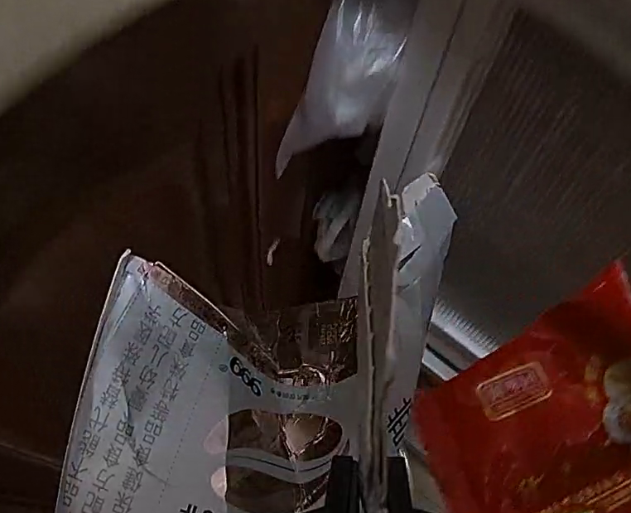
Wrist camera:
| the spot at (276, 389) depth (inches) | 5.4 |
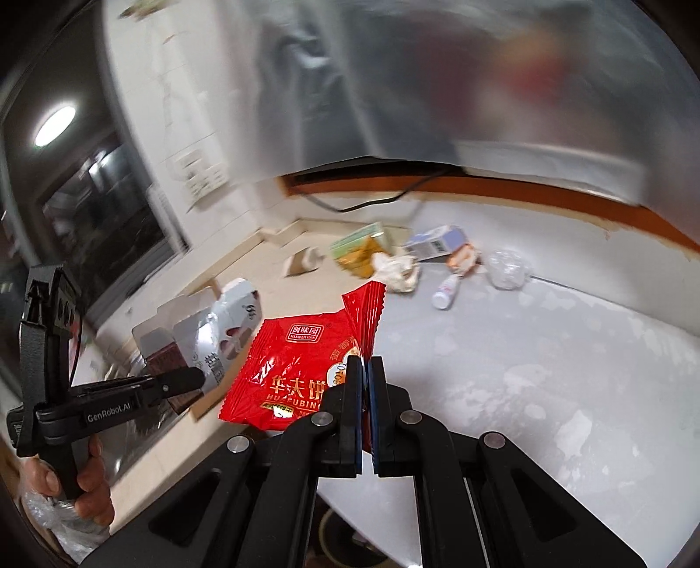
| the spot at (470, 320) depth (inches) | 12.9 |
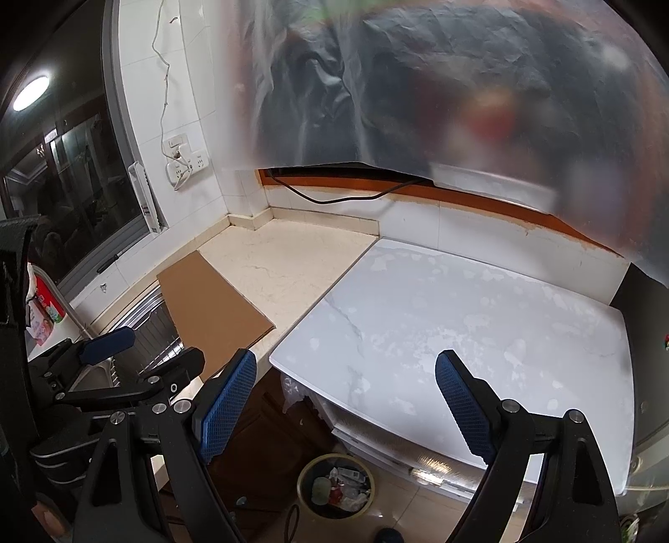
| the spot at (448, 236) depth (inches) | 24.5 |
